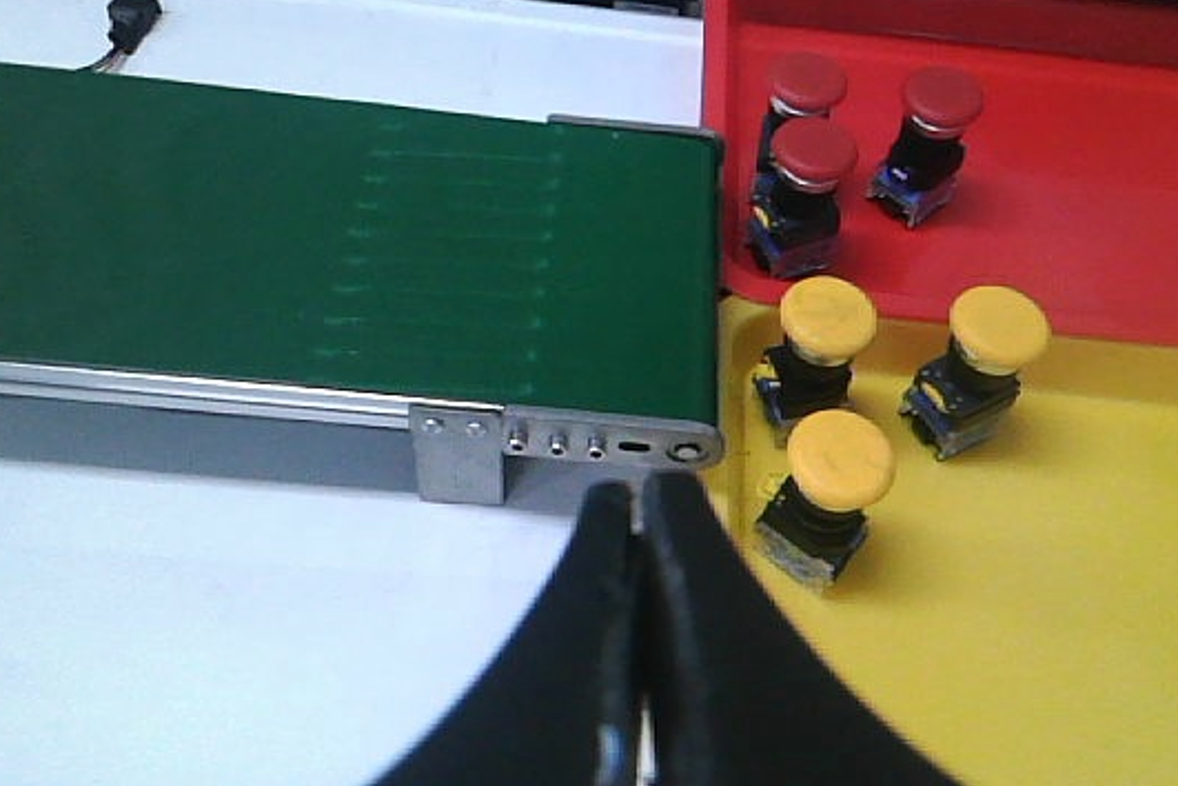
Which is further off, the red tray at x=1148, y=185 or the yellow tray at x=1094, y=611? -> the red tray
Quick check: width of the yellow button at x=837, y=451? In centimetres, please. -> 3.6 cm
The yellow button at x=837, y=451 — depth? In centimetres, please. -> 38.3 cm
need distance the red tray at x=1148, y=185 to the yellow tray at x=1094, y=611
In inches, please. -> 10.1 in
